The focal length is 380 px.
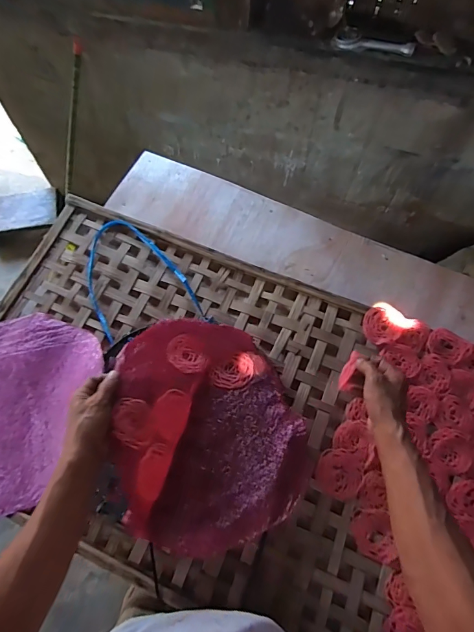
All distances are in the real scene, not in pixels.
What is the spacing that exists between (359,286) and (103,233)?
556 millimetres

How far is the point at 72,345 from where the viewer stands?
0.725 meters

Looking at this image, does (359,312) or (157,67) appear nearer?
(359,312)

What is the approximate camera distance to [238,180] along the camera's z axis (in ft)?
4.383

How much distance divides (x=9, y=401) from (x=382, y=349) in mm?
694

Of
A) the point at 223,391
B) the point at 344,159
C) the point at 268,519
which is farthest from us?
the point at 344,159

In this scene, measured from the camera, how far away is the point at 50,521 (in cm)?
42.5

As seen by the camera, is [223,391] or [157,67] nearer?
[223,391]

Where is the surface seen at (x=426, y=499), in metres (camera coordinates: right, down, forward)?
(0.215, 0.209, 0.429)

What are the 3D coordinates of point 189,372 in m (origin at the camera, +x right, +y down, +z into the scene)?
(-0.081, 0.096, 0.645)

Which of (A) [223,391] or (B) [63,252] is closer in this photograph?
(A) [223,391]

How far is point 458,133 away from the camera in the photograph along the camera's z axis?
3.411 ft

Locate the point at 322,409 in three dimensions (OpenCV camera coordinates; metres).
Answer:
(0.154, 0.170, 0.684)

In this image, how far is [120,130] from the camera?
4.073 ft

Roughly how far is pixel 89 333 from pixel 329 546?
1.846 feet

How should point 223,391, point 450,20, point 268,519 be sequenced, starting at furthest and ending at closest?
point 450,20, point 223,391, point 268,519

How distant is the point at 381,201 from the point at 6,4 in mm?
1246

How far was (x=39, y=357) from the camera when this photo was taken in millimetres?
719

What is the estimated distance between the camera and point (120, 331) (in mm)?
749

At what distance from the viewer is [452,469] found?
2.104ft

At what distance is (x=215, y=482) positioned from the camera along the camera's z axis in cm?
60.4

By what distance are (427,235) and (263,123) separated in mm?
681

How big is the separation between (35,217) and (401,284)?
4.979ft
